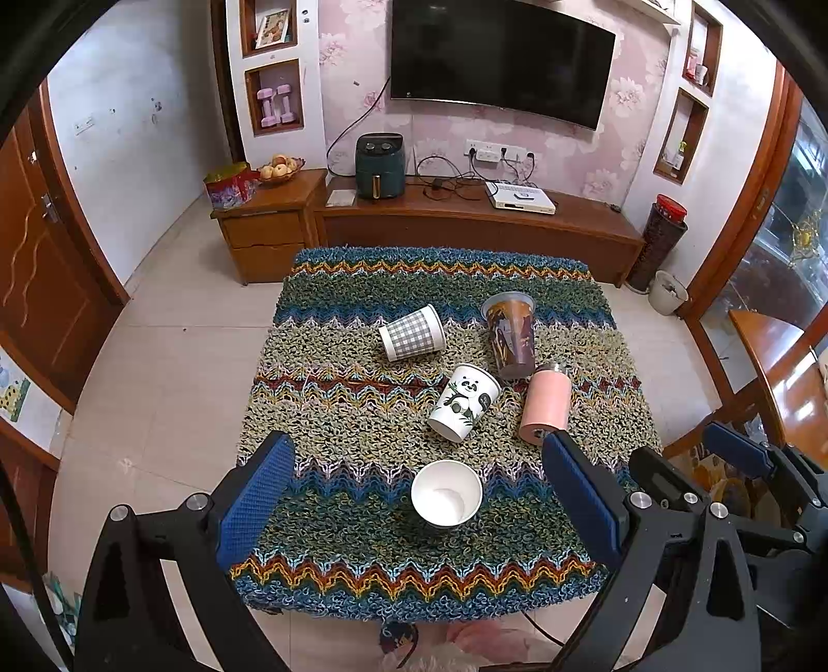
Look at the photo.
Say the depth of the dark printed tumbler. Measure in millimetres.

about 445mm

For this image, determine the depth of the white paper cup at 446,494. Measure in millimetres.

about 313mm

What's the range from the camera to the knitted zigzag cloth in millimetres?

about 315mm

Jaw opening for the checked cup at 413,332 in millimetres?

about 61mm

what is distance between the white paper cup at 446,494 and the wooden TV cabinet at 466,223
Measure in millimetres.

about 1308mm

Which is the closer of the two, the panda cup at 464,402 or the air fryer?

the panda cup

